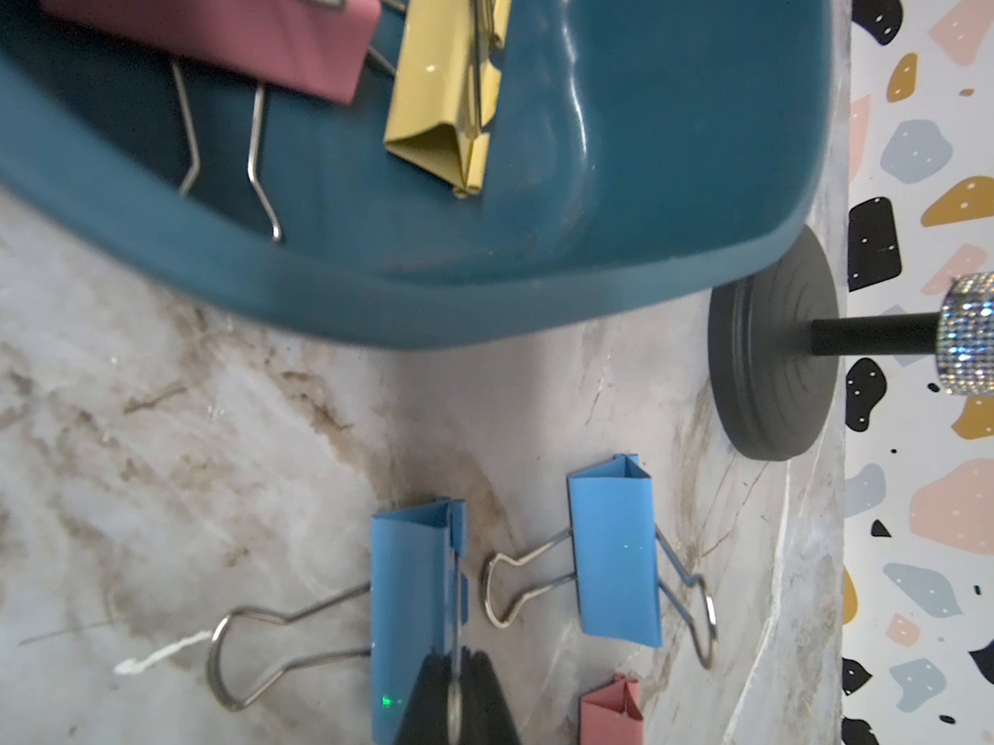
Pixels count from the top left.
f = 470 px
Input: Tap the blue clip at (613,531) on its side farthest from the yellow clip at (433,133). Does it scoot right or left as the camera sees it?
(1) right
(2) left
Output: (2)
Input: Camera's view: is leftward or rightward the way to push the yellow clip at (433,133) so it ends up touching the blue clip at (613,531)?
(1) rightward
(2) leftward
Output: (1)
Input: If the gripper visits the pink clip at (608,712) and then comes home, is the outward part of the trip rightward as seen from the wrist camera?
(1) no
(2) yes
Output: (2)
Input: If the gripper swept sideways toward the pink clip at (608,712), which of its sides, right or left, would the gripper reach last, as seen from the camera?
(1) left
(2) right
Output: (2)
